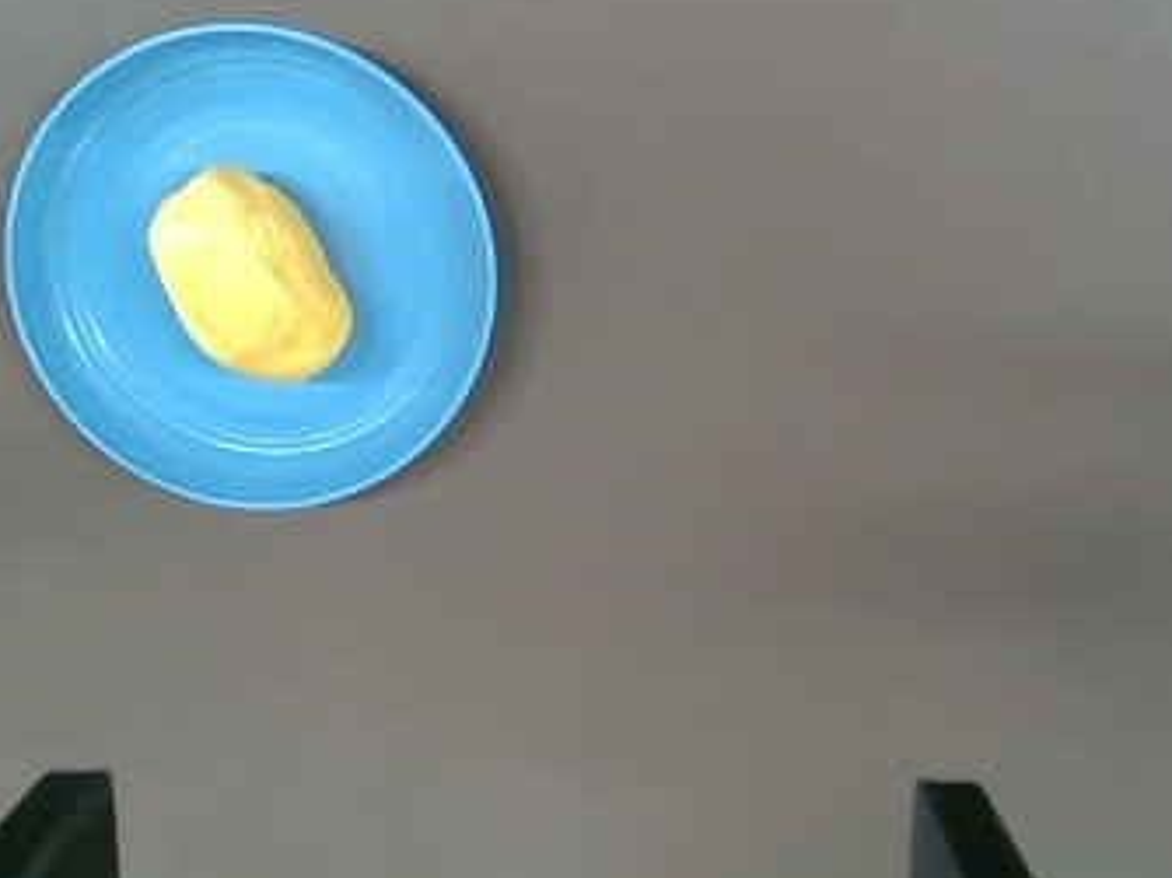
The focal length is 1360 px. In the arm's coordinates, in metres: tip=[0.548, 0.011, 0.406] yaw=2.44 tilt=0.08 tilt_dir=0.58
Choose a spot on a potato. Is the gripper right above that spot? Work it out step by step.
Potato: at (250, 274)
Spot straight below the gripper: (605, 268)
Offset right in the image ≈ -0.134 m
Offset up in the image ≈ 0.007 m
Image right, in the arm's axes = (cos(yaw), sin(yaw)) = (cos(2.44), sin(2.44)) = (-0.764, 0.645)
Image up, in the arm's axes = (-sin(yaw), cos(yaw)) = (-0.645, -0.764)
Move = offset right * image right + offset up * image up = -0.134 * (-0.764, 0.645) + 0.007 * (-0.645, -0.764) = (0.098, -0.092) m
Target = tip + move = (0.548, 0.011) + (0.098, -0.092) = (0.646, -0.081) m
Distance to move = sqrt(0.098^2 + (-0.092)^2) = 0.134 m
Lined up (within 0.02 m)? 0.134 >= 0.02, so no
